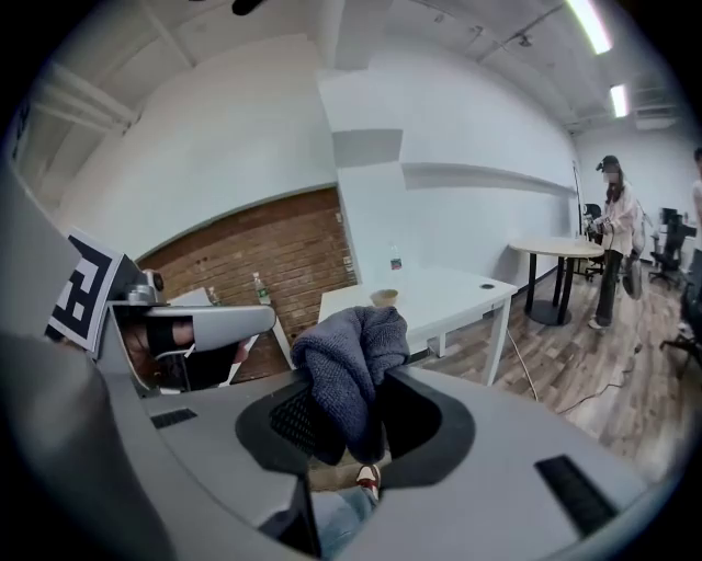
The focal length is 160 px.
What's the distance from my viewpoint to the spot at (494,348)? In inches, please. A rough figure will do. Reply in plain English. Looking through the camera, the spot at (494,348) is about 26 in away.
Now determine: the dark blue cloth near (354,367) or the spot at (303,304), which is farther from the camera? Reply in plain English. As for the dark blue cloth near (354,367) and the spot at (303,304), the farther away is the spot at (303,304).
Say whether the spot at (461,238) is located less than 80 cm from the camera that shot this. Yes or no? no
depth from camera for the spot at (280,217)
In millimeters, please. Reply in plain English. The z-distance from the camera to the spot at (280,217) is 1007 mm.
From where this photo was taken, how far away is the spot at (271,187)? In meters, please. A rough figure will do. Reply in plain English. Relative to the camera, the spot at (271,187) sits at a depth of 0.84 m.
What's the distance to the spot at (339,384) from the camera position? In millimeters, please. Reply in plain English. The range from the camera to the spot at (339,384) is 77 mm.
